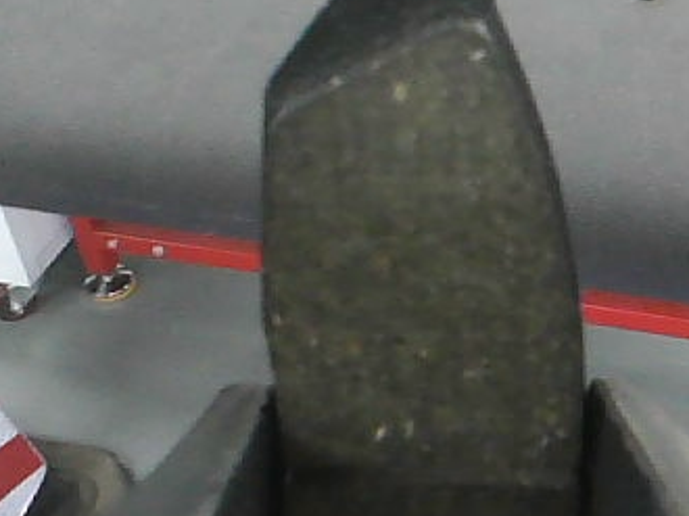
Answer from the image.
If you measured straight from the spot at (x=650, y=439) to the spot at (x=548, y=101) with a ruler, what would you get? They're about 61.9 centimeters apart.
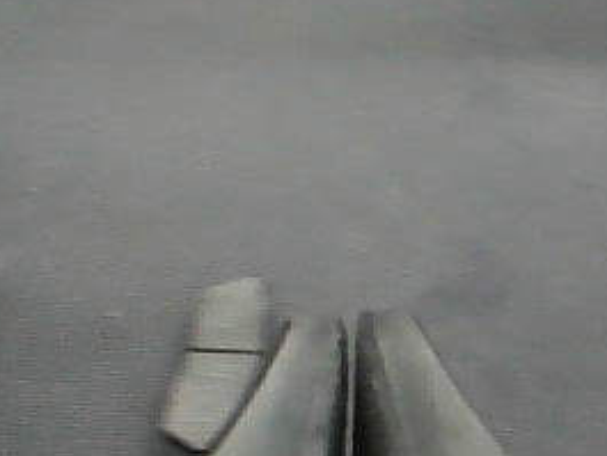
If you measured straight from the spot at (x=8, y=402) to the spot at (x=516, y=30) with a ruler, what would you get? They're about 40.9 centimeters apart.
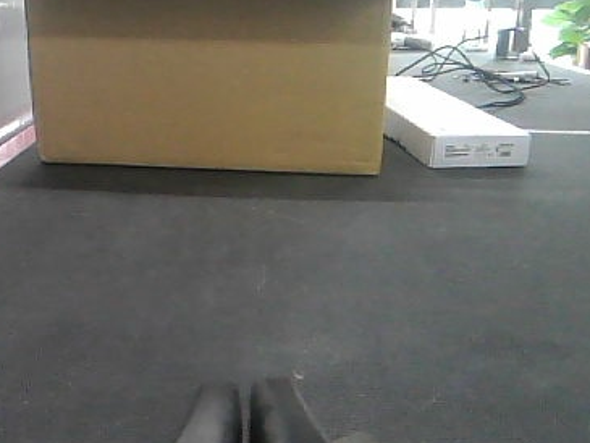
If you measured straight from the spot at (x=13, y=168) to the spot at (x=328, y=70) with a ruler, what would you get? They're about 42.7 centimeters apart.
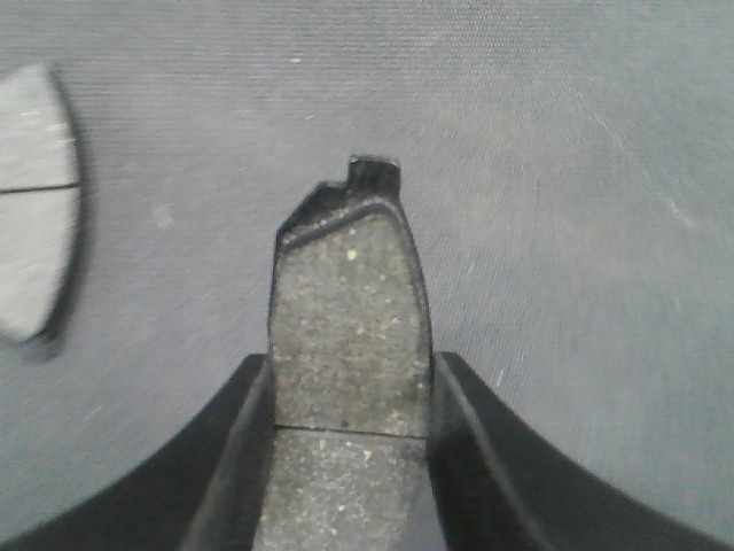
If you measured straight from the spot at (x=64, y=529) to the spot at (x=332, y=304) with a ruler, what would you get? They're about 6.0 centimeters apart.
